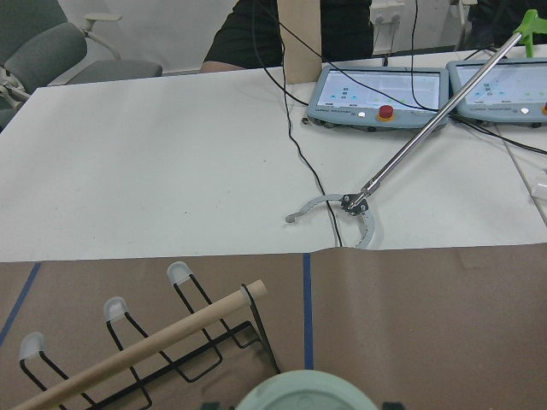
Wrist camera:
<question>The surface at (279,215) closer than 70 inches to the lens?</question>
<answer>Yes.</answer>
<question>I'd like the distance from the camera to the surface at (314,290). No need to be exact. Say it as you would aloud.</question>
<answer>Twenty inches.</answer>
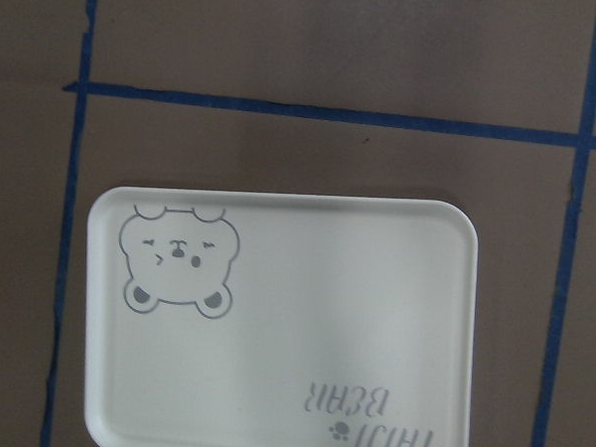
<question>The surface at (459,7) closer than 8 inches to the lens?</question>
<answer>No.</answer>
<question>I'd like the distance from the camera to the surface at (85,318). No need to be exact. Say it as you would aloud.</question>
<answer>Fifteen inches.</answer>
